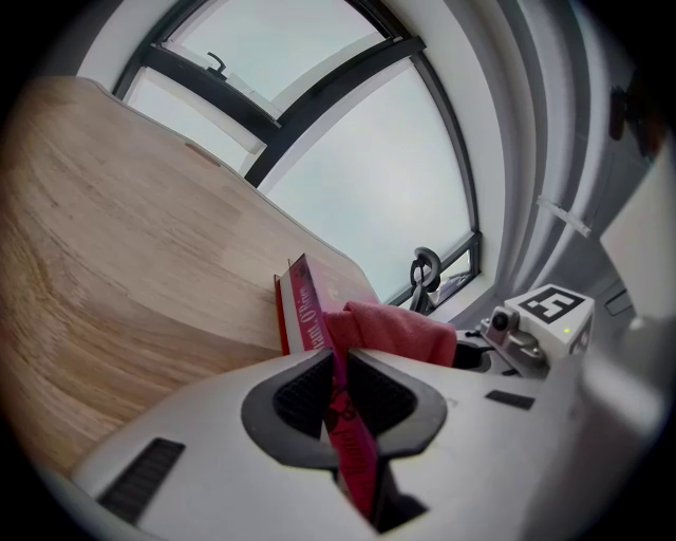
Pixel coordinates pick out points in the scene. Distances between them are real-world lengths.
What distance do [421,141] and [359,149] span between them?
0.41 meters

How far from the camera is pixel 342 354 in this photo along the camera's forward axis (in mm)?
118

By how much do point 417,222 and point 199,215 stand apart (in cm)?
126.4

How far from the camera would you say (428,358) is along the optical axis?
0.09m

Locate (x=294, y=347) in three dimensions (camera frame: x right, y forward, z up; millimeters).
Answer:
(-40, 139, -73)

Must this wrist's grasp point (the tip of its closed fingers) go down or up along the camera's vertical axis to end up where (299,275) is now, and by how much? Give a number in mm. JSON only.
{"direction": "up", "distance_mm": 47}

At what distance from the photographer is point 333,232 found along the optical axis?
3.297 feet

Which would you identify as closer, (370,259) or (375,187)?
(375,187)

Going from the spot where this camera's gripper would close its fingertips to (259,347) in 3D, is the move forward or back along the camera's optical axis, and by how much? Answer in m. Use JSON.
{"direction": "forward", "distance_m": 0.020}

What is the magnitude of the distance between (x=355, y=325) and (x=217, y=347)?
110 mm

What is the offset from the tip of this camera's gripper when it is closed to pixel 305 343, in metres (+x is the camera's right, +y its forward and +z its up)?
(-0.035, 0.017, -0.010)

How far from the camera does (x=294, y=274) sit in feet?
0.59

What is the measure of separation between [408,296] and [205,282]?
5.495ft

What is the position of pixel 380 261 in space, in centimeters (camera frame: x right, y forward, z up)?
(35.4, 127.1, 6.4)

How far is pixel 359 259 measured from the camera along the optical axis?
3.942 feet

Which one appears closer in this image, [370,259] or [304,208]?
[304,208]

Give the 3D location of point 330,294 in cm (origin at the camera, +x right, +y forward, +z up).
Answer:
(-0.7, 16.1, -2.5)

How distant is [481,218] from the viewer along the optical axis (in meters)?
1.14

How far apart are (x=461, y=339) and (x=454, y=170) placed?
4.304 ft

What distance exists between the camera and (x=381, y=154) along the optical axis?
2.499ft

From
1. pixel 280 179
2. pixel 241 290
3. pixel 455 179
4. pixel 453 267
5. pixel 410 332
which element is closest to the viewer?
pixel 410 332

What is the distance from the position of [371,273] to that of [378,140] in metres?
0.96

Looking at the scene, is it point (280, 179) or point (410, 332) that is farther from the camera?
point (280, 179)

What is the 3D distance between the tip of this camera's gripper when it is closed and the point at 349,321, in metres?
0.02

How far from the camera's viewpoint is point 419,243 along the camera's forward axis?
4.104 feet

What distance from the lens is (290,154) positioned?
667 mm

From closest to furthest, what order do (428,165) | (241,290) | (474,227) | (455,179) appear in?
(241,290) → (428,165) → (455,179) → (474,227)
